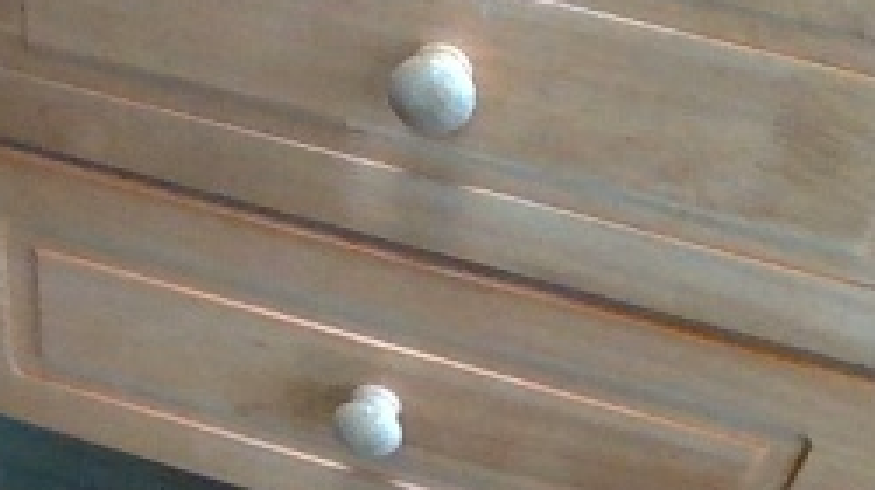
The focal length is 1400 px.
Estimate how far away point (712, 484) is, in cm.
49.2
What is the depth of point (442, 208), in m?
0.45
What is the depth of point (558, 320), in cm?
46.3
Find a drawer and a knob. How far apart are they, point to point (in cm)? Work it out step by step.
Drawer: pixel (792, 127), depth ≈ 39.2 cm
Knob: pixel (435, 85), depth ≈ 39.5 cm
Difference across the image ≈ 10.1 cm
Depth difference = 39.5 - 39.2 = 0.3 cm
Distance = √(difference across the image² + depth difference²) = √(10.1² + 0.3²) = 10.1 cm
